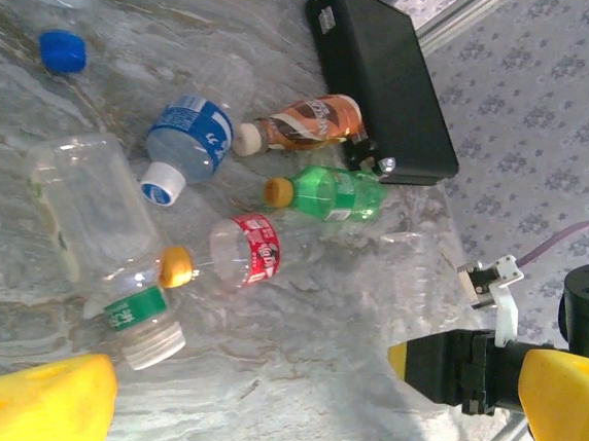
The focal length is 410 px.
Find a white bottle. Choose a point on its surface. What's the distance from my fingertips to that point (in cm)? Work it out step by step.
Where the fingertips would meet: pixel (315, 375), depth ≈ 9.3 cm
White bottle: pixel (104, 235), depth ≈ 26.6 cm
Forward = object depth - fingertip depth = 26.6 - 9.3 = 17.3 cm
Right of the fingertips ≈ -13.7 cm
Down from the fingertips ≈ -2.7 cm
Straight-line distance = √(forward² + right² + down²) = √(17.3² + (-13.7)² + (-2.7)²) = 22.2 cm
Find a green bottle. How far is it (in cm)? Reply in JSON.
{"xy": [333, 194], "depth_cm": 42.2}
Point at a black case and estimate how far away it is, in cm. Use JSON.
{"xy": [368, 45], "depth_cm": 55.3}
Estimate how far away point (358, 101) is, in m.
0.53
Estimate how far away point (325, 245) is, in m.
0.48
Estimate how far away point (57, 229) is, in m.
0.26
